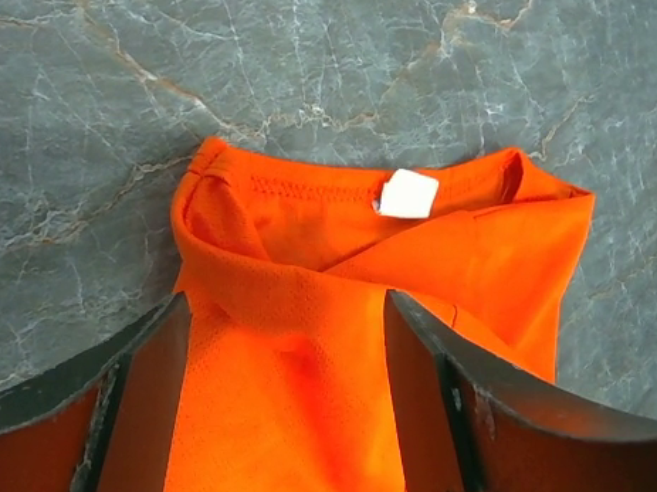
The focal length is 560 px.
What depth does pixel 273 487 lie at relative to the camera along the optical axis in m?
0.182

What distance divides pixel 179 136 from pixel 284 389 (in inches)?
3.39

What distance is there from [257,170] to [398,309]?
79mm

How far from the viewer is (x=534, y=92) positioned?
0.279 metres

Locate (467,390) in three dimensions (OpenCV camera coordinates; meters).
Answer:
(0.020, 0.021, 0.084)

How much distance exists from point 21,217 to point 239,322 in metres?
0.066

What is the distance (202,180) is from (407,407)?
0.086 m

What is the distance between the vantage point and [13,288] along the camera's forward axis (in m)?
0.144

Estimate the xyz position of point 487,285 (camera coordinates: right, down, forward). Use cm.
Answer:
(6.8, 1.7, 24.4)

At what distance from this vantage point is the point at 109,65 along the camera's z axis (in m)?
0.157

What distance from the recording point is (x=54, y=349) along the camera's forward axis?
15.1 centimetres

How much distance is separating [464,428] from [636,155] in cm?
31.8

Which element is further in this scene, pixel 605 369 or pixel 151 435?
pixel 605 369

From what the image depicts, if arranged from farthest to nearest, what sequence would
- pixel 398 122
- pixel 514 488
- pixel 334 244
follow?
pixel 398 122 > pixel 334 244 > pixel 514 488

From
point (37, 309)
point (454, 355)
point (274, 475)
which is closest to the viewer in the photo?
point (454, 355)

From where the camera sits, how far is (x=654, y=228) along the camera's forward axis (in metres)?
0.360

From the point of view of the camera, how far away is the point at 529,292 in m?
0.253

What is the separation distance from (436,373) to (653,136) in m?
0.329

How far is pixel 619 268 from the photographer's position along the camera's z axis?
33.5 cm

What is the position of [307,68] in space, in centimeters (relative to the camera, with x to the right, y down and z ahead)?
(-0.8, -6.4, 19.8)

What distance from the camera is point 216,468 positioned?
6.60 inches

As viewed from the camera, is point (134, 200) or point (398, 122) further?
point (398, 122)

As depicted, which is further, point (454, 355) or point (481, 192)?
point (481, 192)
